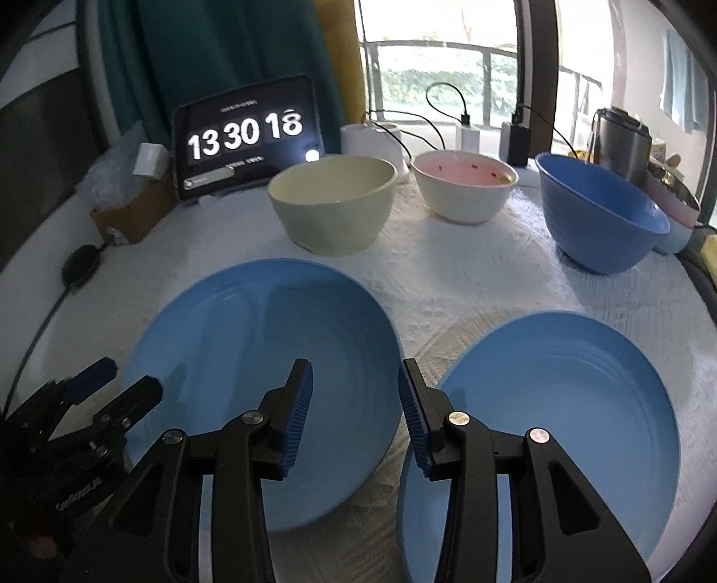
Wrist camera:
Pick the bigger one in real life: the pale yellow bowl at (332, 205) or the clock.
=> The clock
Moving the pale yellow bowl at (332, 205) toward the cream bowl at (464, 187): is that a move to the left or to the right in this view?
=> Right
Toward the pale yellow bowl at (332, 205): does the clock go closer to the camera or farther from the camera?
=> Closer
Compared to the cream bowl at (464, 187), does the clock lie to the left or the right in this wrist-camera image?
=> Left
